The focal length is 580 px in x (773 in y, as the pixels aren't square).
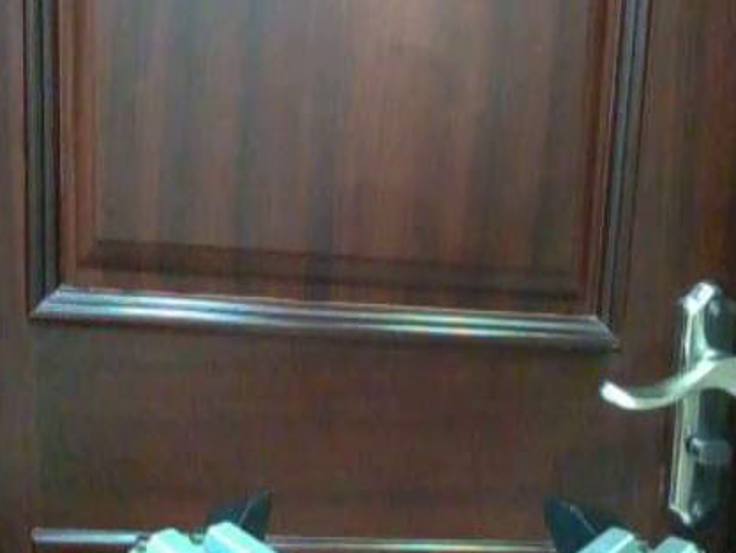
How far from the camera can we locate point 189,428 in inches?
15.75

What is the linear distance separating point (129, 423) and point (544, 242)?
0.308 metres

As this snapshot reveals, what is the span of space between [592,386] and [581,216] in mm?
96

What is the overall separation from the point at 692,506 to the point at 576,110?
24.7 centimetres

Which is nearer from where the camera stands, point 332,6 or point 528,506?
point 332,6

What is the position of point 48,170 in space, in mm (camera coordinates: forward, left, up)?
(378, 208, 51)

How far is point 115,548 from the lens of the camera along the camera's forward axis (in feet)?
1.315

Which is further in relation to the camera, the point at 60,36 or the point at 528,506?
the point at 528,506

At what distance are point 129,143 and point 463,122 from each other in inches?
8.76

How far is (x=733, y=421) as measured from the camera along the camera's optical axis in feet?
1.388

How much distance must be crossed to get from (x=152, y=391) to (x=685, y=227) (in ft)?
1.290

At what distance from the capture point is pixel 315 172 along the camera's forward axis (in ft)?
1.288

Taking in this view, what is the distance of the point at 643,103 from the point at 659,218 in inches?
2.49

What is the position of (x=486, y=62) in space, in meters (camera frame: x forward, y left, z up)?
(0.396, -0.080, 0.109)

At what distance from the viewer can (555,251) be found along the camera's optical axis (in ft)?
1.357

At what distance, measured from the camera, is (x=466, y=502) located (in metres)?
0.426

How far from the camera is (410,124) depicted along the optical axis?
15.55 inches

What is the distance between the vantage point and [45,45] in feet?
1.220

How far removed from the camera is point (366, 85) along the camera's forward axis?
1.279 feet

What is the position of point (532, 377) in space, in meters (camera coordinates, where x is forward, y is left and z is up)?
(0.421, -0.121, -0.056)
